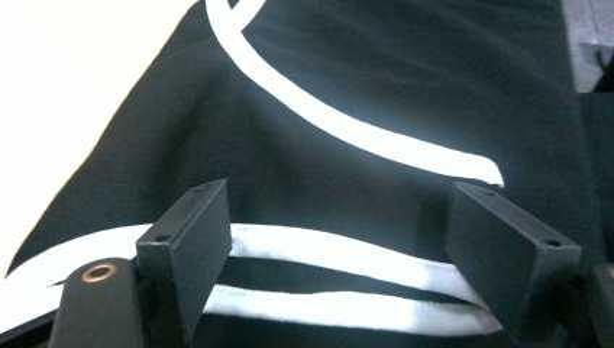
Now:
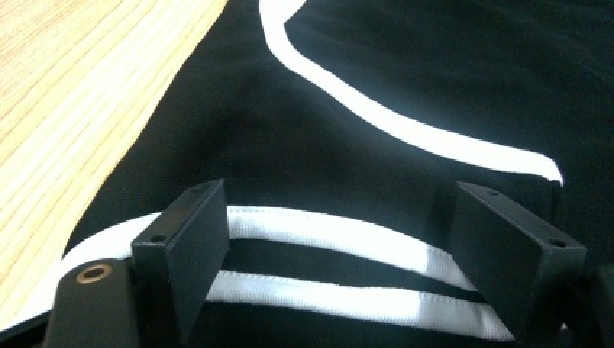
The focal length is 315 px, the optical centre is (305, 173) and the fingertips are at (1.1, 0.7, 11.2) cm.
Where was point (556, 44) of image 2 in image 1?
[499, 46]
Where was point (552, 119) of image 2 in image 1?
[495, 120]
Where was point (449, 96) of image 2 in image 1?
[403, 101]
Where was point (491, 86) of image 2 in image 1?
[440, 90]
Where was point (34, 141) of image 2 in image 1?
out of view
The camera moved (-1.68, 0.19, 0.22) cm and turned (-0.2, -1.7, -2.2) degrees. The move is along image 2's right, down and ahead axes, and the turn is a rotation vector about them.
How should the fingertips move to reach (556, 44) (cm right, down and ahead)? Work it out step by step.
In image 1: (499, 46)
Lens distortion: small
With the camera's turn undone = (499, 46) rotated by (0.2, 1.7, 2.2) degrees = (517, 50)
Shift in x = 517 - 556 = -39 px
Pixels from centre = 517 - 305 = 212 px
Depth = (focal length × move right - pixels from centre × move ahead) / shift = (315 × (-1.68) - 212 × 0.22) / (-39) = (-529.2 - 46.64) / (-39) = -575.84 / (-39) = 14.8 cm
Right of the camera ≈ 12.0 cm
Down from the camera ≈ -6.2 cm
From the fingertips = (right, down, depth) - fingertips = (12.0, -6.2, 14.8) - (1.1, 0.7, 11.2) = (10.9, -6.9, 3.6) cm
Between the fingers? no
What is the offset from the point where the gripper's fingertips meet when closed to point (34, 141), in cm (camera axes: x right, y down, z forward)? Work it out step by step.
In image 1: out of view, so can't triangulate
Depth by eye ≈ 12.7 cm
Right of the camera ≈ -11.1 cm
Down from the camera ≈ -1.3 cm
From the fingertips = (right, down, depth) - fingertips = (-11.1, -1.3, 12.7) - (1.1, 0.7, 11.2) = (-12.2, -2.0, 1.5) cm
Between the fingers? no
